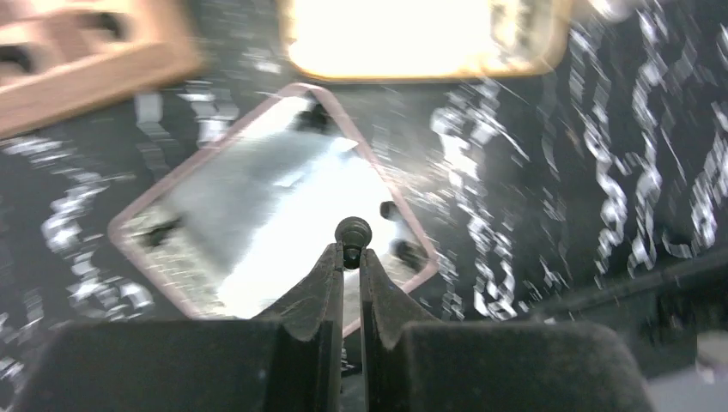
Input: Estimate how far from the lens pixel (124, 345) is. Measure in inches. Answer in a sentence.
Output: The camera sees pixel (124, 345) at a depth of 1.3 in.
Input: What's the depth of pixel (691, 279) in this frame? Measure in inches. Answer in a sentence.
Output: Pixel (691, 279) has a depth from the camera of 15.7 in.
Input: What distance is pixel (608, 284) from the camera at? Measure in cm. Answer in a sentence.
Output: In this image, the depth of pixel (608, 284) is roughly 38.7 cm.
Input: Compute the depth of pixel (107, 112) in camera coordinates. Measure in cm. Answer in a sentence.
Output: Pixel (107, 112) appears at a camera distance of 27.1 cm.
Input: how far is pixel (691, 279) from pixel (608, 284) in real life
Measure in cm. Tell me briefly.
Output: Straight-line distance, pixel (608, 284) to pixel (691, 279): 10.1 cm.
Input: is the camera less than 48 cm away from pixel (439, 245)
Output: yes
